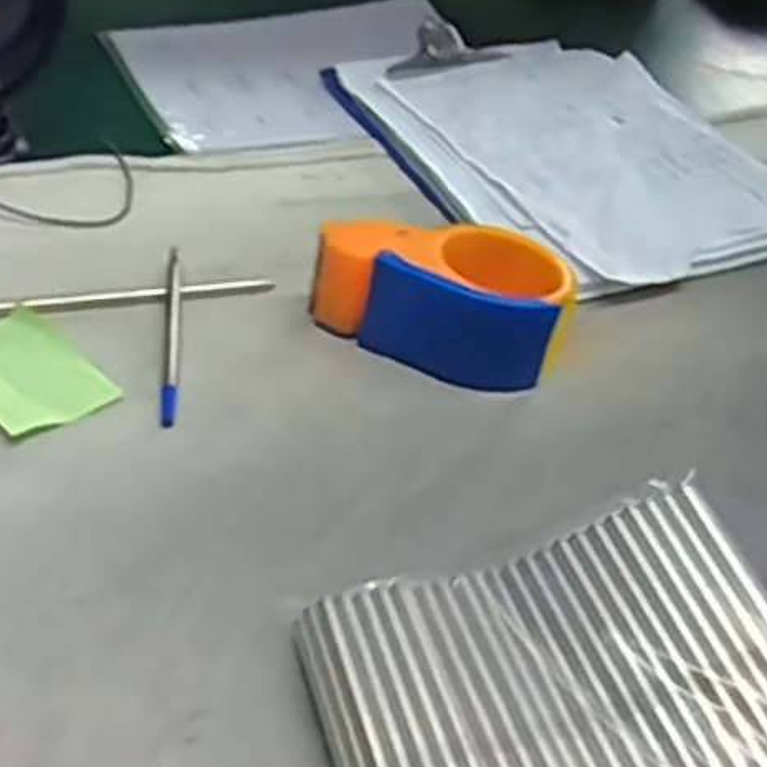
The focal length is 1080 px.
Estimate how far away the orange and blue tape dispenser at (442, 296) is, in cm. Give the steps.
Edges: (312, 283), (569, 321)
True size across the view ≈ 14.2 cm
Size in the image = √((569 − 312)² + (321 − 283)²) = 260 px
Depth = focal length × true size ÷ size in the image = 1080 × 14.2 ÷ 260 = 59.0 cm
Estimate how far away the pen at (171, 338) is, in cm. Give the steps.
Edges: (176, 247), (168, 429)
True size across the view ≈ 9.8 cm
Size in the image = √((176 − 168)² + (429 − 247)²) = 182 px
Depth = focal length × true size ÷ size in the image = 1080 × 9.8 ÷ 182 = 58.2 cm
